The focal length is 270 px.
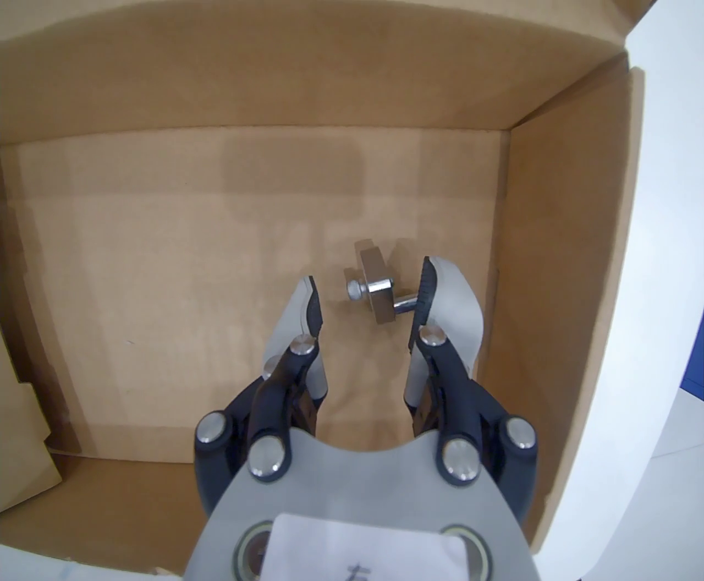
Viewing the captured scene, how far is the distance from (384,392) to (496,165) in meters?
0.14

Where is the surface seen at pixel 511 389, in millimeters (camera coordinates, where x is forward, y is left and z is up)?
(133, -79, -57)

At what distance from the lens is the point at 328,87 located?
98 mm

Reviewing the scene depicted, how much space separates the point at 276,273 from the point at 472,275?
10.7 centimetres

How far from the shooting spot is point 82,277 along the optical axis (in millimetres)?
131

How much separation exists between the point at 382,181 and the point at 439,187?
0.097 ft

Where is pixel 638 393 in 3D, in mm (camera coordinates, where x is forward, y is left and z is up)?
(181, -208, -84)

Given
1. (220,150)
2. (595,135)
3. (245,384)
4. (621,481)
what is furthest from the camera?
(621,481)

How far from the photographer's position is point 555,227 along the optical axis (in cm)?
10.9

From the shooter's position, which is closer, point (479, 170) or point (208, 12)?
point (208, 12)

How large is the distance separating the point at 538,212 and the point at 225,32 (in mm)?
137

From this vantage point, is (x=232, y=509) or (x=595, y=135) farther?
(x=595, y=135)

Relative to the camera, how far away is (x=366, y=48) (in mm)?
79

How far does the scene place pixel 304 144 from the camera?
125 millimetres

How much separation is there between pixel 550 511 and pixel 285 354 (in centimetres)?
13.3

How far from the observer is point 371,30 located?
7.2cm

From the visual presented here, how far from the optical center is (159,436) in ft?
0.52

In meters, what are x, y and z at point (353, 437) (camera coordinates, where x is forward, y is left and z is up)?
(0.166, 0.003, -0.101)

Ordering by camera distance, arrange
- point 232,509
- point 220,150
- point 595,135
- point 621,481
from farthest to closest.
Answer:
point 621,481 > point 220,150 > point 595,135 > point 232,509

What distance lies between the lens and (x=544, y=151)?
0.374 feet

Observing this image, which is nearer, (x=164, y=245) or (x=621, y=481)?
(x=164, y=245)

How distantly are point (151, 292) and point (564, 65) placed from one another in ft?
0.68

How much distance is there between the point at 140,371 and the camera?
0.15 metres
